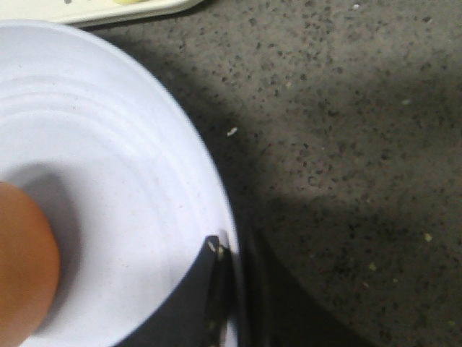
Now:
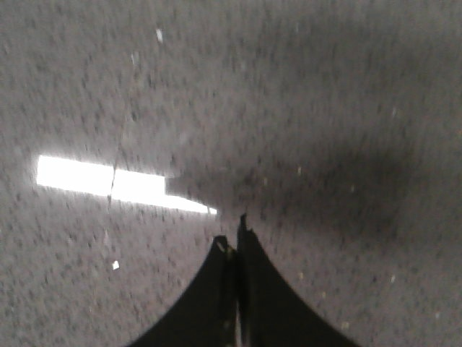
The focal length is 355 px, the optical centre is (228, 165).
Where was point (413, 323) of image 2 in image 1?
out of view
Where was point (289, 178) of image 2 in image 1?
[412, 258]
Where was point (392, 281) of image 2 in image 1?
out of view
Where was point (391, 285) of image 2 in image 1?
out of view
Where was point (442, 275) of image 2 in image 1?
out of view
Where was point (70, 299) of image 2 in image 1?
out of view
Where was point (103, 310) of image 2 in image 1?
out of view
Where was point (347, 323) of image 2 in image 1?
out of view
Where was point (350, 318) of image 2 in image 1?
out of view
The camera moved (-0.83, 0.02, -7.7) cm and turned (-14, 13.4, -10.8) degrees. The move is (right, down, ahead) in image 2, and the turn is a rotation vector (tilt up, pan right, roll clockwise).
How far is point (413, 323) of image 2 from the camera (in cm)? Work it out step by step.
Match in image 1: out of view, so can't triangulate
Depth by eye ≈ 23.0 cm
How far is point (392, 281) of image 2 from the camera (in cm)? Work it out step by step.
Match in image 1: out of view, so can't triangulate
Depth by eye ≈ 22.8 cm
